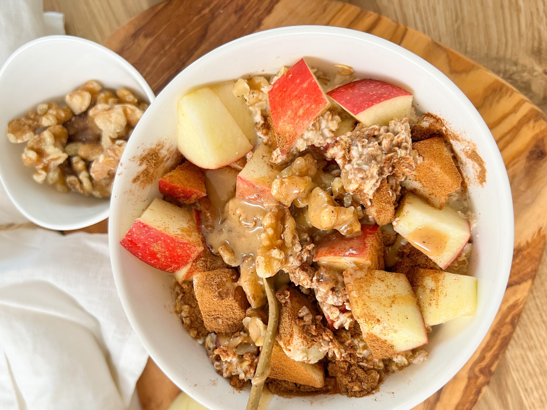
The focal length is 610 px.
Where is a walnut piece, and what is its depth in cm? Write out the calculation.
Location: (278, 244)
Opposite edges: (272, 275), (284, 208)
Apparent size = sqrt((284 - 272)^2 + (275 - 208)^2) = 68 px
Real size ≈ 2.6 cm
Depth = focal length * real size / apparent size = 610 * 2.6 / 68 = 23.3 cm
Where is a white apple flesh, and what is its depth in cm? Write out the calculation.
Location: (385, 310)
Opposite edges: (358, 269), (410, 349)
Apparent size = sqrt((410 - 358)^2 + (349 - 269)^2) = 95 px
Real size ≈ 3.6 cm
Depth = focal length * real size / apparent size = 610 * 3.6 / 95 = 23.1 cm
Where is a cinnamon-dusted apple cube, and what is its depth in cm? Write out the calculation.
Location: (295, 104)
Opposite edges: (281, 152), (305, 62)
Apparent size = sqrt((305 - 281)^2 + (152 - 62)^2) = 93 px
Real size ≈ 3.5 cm
Depth = focal length * real size / apparent size = 610 * 3.5 / 93 = 23.0 cm
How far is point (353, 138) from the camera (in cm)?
22.5
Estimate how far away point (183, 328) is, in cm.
25.7
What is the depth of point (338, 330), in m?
0.245
